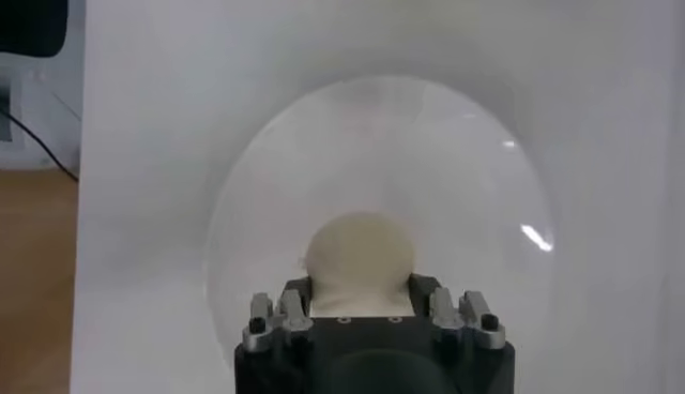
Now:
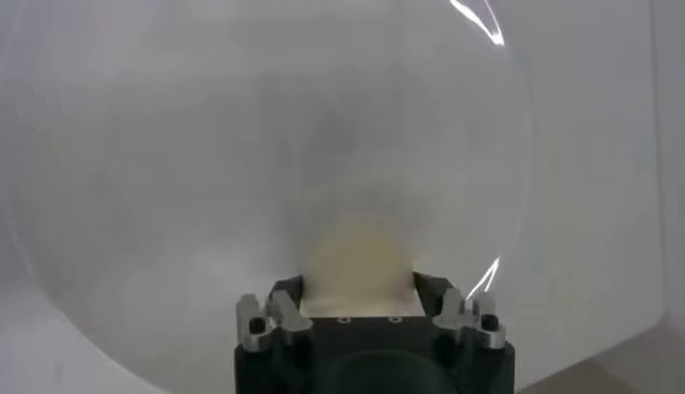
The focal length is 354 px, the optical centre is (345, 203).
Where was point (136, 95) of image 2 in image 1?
[292, 204]
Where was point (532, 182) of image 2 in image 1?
[551, 313]
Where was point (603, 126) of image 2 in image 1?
[617, 279]
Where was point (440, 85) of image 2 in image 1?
[493, 229]
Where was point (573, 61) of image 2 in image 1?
[599, 225]
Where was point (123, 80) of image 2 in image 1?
[287, 193]
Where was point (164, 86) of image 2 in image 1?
[310, 200]
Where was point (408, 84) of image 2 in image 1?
[470, 224]
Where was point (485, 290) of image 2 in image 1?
hidden
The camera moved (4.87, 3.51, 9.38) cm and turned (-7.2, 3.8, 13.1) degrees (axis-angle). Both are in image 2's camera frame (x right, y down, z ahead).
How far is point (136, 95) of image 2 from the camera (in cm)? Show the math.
In image 1: (292, 204)
Lens distortion: small
Corrected for the turn = (292, 204) rotated by (7.2, -3.8, -13.1) degrees = (264, 174)
Disparity in x = 264 − 136 = 128 px
Pixels from centre = 264 − 345 = -81 px
Depth = (focal length × move right − pixels from centre × move ahead) ÷ disparity = (354 × 4.87 − (-81) × 9.38) ÷ 128 = (1723.98 − (-759.78)) ÷ 128 = 2483.76 ÷ 128 = 19.4 cm
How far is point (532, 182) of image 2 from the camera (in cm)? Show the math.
In image 1: (551, 313)
Lens distortion: small
Corrected for the turn = (551, 313) rotated by (7.2, -3.8, -13.1) degrees = (530, 220)
Disparity in y = 220 − 182 = 38 px
Pixels from centre = 220 − 203 = 17 px
Depth = (focal length × move down − pixels from centre × move ahead) ÷ disparity = (354 × 3.51 − 17 × 9.38) ÷ 38 = (1242.54 − 159.46) ÷ 38 = 1083.08 ÷ 38 = 28.5 cm
